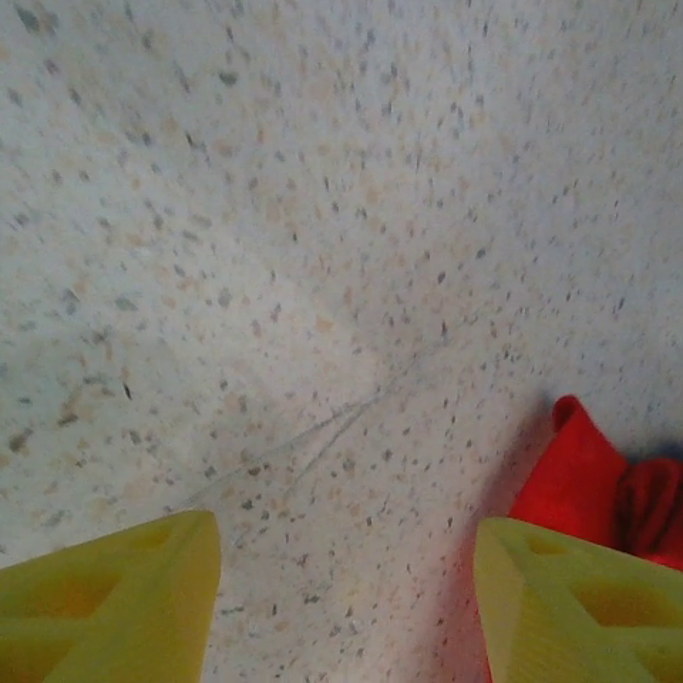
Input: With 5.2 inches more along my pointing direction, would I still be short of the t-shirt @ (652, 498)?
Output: No
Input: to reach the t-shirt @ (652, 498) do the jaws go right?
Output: Yes
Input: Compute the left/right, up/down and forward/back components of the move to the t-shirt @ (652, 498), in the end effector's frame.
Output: 4.8 inches to the right; 3.3 inches down; 4.0 inches forward
